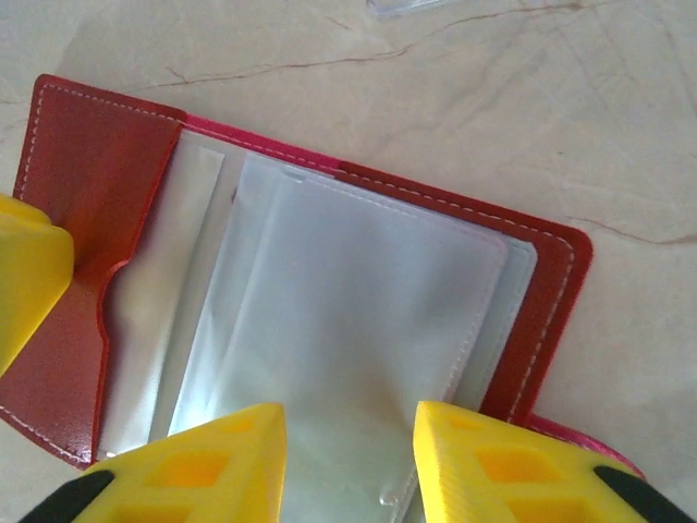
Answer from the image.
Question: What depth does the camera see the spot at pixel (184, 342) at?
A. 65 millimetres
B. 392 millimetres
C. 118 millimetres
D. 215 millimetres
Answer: C

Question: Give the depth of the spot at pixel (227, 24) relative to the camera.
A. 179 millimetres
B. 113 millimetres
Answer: B

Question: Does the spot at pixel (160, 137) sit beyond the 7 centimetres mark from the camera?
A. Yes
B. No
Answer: A

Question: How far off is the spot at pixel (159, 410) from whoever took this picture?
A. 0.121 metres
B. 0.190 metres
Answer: A

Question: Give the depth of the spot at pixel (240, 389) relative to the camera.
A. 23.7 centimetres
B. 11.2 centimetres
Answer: B

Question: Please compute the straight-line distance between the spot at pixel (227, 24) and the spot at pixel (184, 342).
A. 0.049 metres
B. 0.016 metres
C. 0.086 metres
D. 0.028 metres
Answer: C

